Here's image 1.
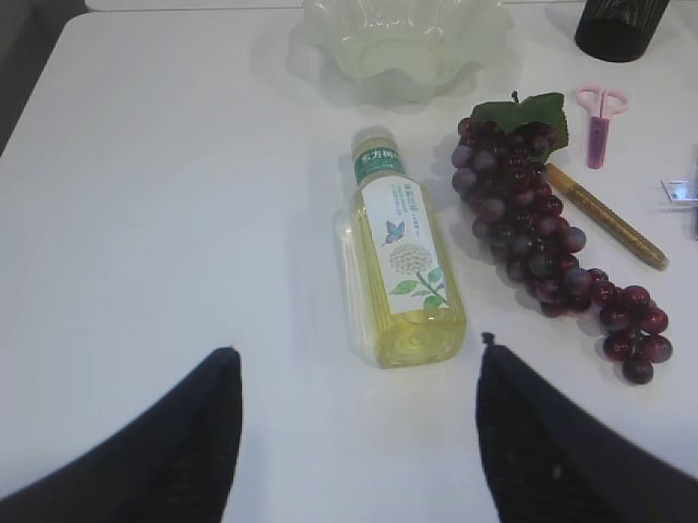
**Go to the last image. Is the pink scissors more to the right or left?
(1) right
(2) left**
(1) right

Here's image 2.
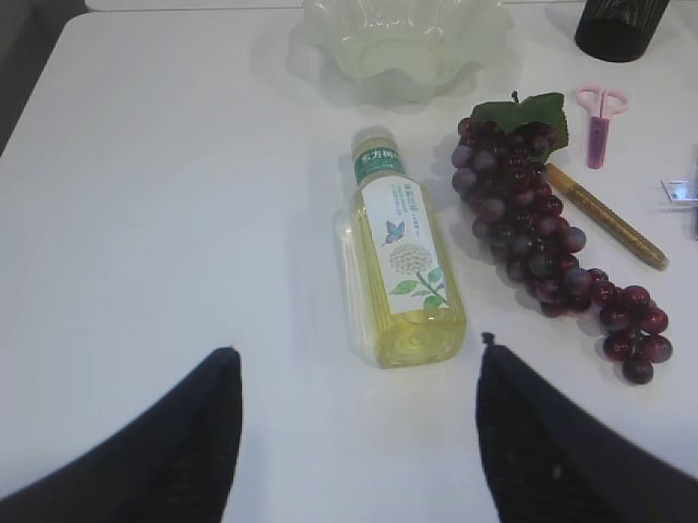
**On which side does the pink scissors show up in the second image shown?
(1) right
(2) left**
(1) right

